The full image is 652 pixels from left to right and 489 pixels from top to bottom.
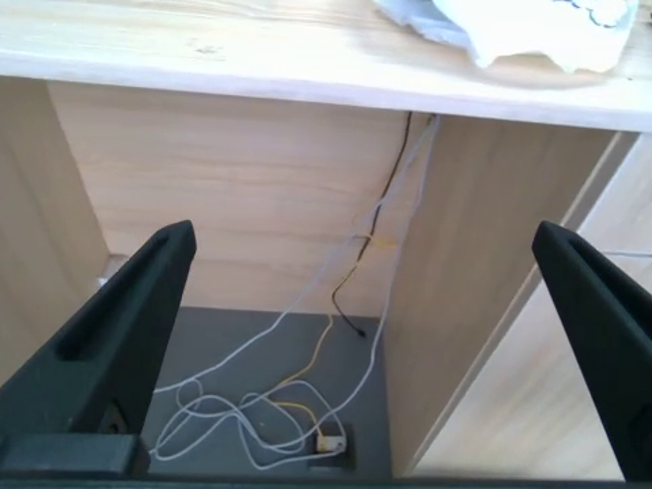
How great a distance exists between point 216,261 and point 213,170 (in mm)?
286

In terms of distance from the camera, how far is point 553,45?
0.327 metres

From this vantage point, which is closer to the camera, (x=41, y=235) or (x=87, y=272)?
(x=41, y=235)

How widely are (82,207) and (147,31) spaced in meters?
0.760

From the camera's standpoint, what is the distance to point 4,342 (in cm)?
78.6

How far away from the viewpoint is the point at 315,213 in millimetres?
1047

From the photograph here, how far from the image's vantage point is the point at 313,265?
1.172 meters

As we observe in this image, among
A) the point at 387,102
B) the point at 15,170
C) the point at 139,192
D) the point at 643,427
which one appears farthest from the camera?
the point at 139,192

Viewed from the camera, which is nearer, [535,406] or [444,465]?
[535,406]

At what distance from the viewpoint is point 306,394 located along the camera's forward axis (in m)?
1.158

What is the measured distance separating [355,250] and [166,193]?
458mm

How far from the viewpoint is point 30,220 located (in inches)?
32.71

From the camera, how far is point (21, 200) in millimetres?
803

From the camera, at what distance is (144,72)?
315 mm

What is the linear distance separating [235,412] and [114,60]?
970 mm

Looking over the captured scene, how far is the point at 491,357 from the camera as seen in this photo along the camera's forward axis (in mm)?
579

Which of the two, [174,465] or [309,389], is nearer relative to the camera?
[174,465]

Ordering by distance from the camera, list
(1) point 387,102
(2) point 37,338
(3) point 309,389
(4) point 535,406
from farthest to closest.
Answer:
1. (3) point 309,389
2. (2) point 37,338
3. (4) point 535,406
4. (1) point 387,102

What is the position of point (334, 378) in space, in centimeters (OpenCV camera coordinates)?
(2.6, 35.3, 118.9)

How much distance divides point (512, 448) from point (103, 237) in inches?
39.43

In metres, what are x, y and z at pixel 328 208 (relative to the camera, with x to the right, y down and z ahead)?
(0.007, -0.079, 1.036)

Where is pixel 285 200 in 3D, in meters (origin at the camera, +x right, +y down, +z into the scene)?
(-0.087, -0.097, 1.023)

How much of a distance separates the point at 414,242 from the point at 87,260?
0.734 meters
